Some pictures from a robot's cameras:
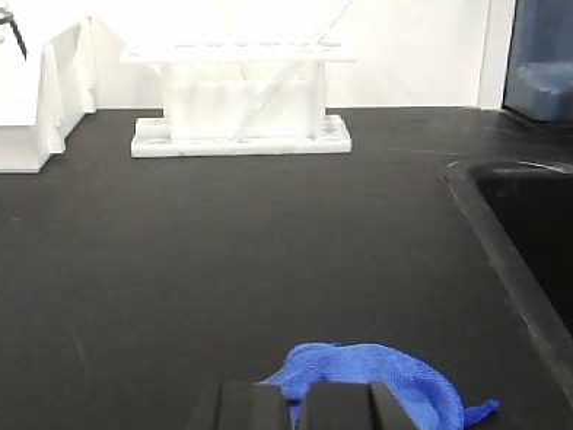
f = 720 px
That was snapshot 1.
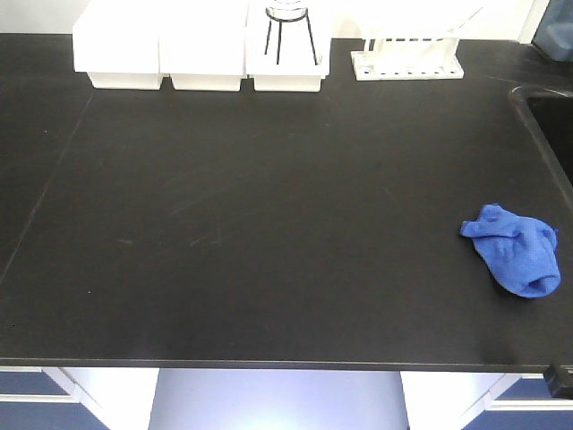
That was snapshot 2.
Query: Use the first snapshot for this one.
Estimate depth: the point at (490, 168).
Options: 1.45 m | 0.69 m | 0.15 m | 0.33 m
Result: 0.69 m
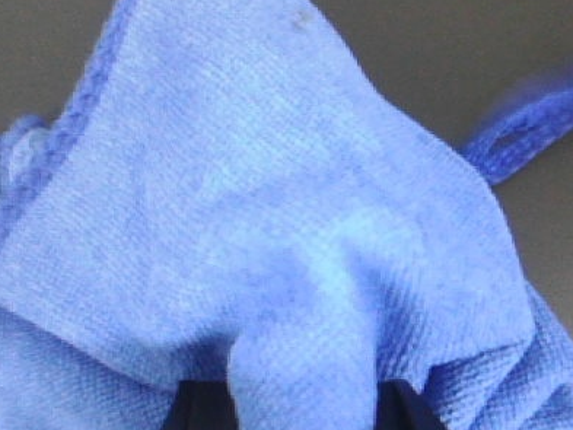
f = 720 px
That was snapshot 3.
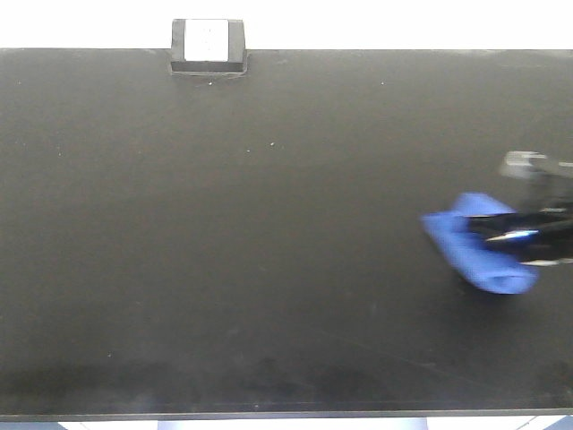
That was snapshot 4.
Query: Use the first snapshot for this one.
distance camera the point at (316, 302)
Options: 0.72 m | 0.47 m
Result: 0.47 m
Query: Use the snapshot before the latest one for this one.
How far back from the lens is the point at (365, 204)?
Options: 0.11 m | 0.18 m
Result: 0.11 m
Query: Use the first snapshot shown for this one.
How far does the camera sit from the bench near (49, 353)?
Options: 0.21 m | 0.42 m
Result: 0.42 m
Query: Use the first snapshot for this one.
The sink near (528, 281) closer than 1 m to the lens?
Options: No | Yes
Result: Yes
